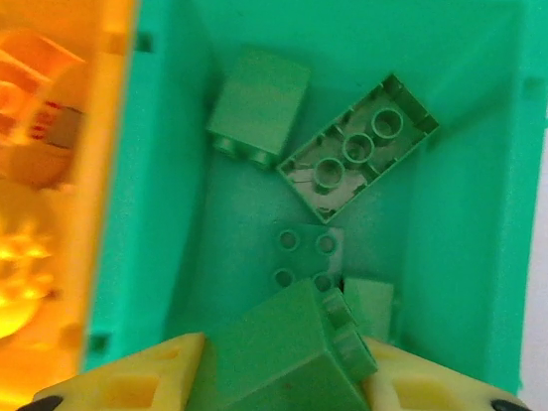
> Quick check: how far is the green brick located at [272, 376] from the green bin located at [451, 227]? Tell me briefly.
approx 101 millimetres
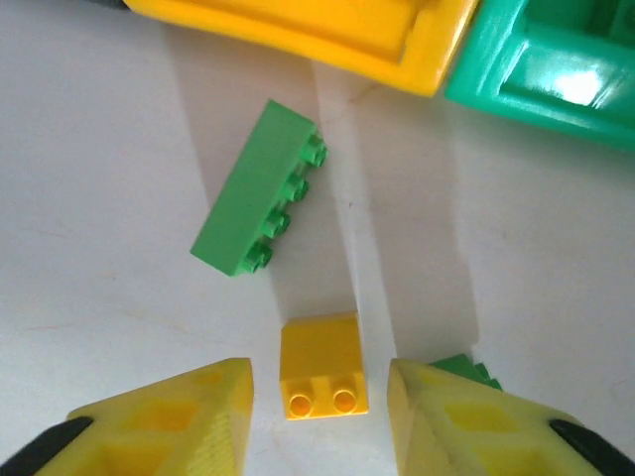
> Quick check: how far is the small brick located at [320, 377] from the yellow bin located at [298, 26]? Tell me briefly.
approx 123 millimetres
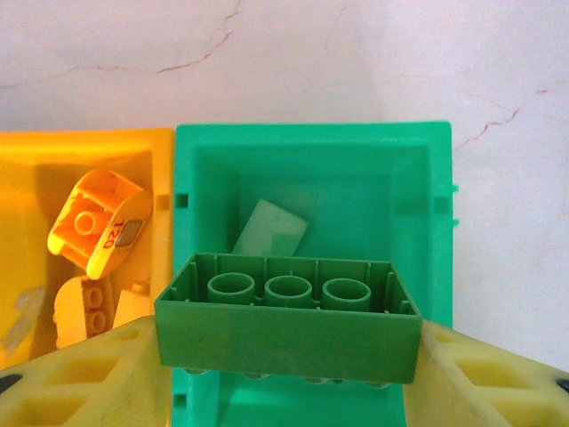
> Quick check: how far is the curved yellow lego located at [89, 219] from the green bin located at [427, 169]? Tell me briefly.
approx 185 millimetres
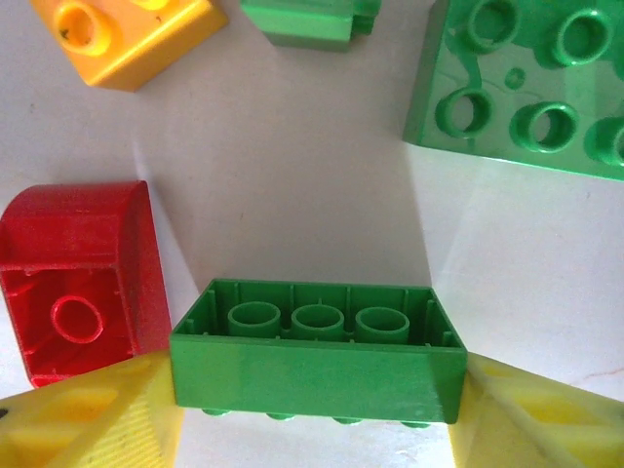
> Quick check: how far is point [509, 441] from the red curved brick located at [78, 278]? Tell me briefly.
approx 98 millimetres
